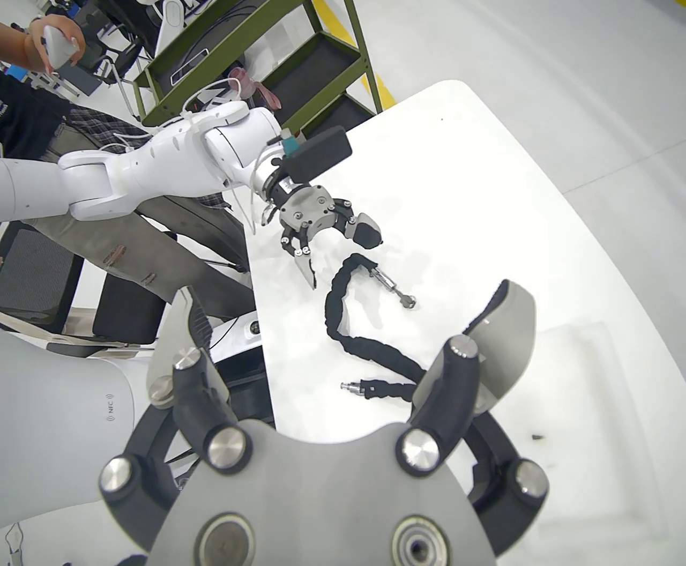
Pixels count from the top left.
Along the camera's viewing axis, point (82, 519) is 1365 millimetres out.
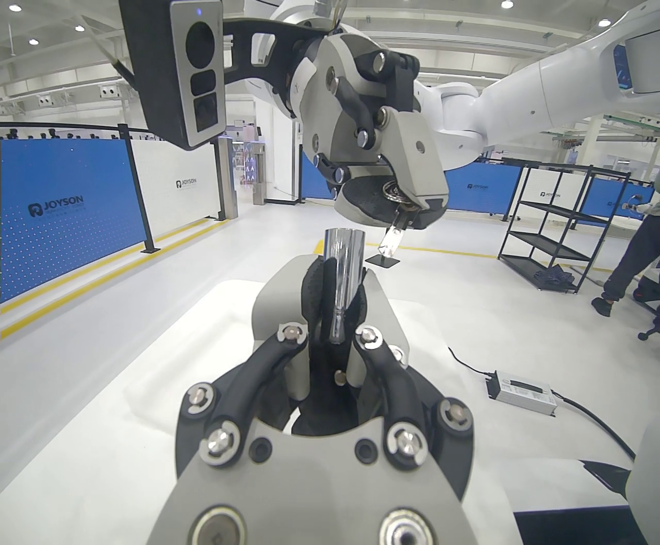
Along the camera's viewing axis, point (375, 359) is 83 millimetres out.
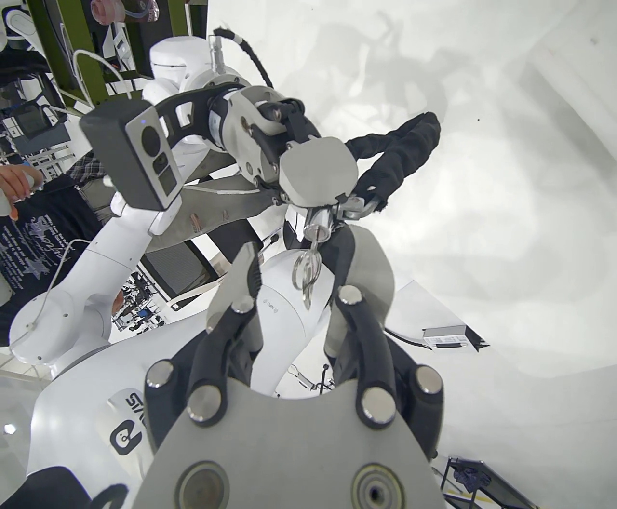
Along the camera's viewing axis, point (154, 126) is 144 millimetres out.
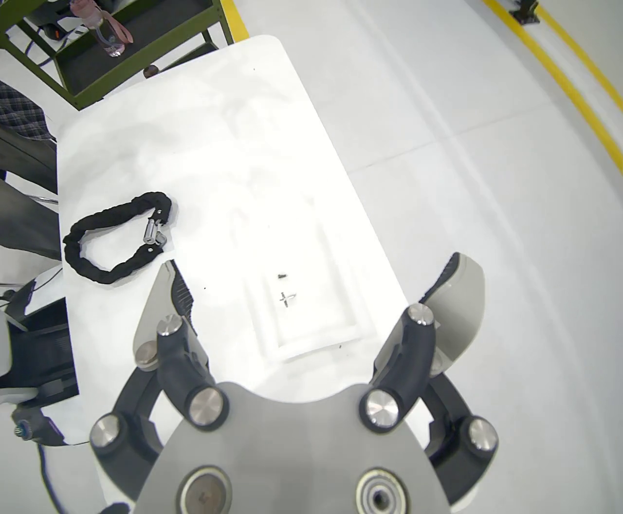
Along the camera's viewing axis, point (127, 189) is 477 millimetres out.
